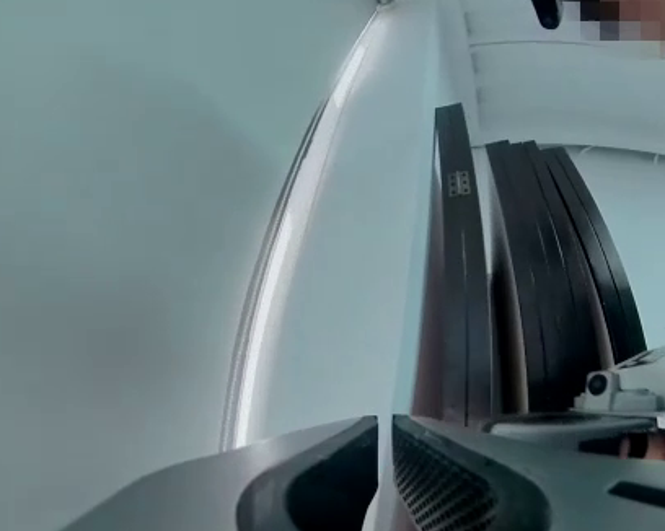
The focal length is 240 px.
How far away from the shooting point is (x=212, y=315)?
358mm

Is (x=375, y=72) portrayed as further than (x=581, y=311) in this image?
Yes

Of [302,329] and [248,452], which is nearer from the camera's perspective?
[248,452]

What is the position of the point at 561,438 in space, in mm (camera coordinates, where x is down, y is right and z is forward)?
(86, 113, 71)

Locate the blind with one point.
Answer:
(103, 179)

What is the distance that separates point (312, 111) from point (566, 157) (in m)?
0.569

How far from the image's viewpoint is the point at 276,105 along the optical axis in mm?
453

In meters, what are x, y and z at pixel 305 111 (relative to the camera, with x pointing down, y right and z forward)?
(-0.340, -0.068, 0.517)

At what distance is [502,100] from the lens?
1136 millimetres

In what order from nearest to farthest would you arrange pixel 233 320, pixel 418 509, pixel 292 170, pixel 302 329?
1. pixel 418 509
2. pixel 302 329
3. pixel 233 320
4. pixel 292 170

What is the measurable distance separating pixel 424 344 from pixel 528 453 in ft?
0.844

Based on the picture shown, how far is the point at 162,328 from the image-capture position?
295 mm

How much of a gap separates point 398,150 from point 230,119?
0.904 ft

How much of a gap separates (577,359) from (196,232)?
599 mm

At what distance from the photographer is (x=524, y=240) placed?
363 mm

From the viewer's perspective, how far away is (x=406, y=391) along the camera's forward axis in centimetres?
24.8

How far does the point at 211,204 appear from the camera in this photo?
1.188ft

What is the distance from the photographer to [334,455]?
0.221 feet
